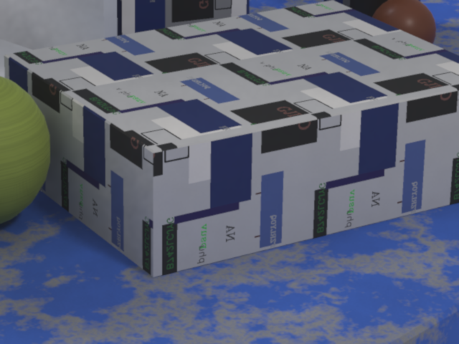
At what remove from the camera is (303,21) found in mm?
919

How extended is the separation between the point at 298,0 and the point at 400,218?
1.205ft

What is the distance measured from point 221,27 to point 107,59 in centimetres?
7.9

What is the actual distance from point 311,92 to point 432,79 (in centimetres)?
6.3

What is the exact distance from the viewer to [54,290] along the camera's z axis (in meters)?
0.752

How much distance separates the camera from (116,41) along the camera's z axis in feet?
2.897

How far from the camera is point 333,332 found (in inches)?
28.35

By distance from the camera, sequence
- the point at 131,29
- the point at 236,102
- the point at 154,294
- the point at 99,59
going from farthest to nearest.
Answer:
1. the point at 131,29
2. the point at 99,59
3. the point at 236,102
4. the point at 154,294

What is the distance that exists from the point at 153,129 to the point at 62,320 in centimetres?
9.8

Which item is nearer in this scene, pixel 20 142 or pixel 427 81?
pixel 20 142

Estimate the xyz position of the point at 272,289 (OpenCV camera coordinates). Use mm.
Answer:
(19, 51, 756)

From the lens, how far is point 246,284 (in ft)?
2.497

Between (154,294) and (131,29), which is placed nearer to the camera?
(154,294)

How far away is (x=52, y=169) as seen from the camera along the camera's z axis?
836 millimetres

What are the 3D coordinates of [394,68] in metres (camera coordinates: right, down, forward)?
(0.081, -0.051, 0.850)

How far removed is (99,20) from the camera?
97.9 cm

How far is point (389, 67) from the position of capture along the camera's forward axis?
0.851m

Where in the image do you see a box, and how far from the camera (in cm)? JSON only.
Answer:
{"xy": [245, 131], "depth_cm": 76.6}
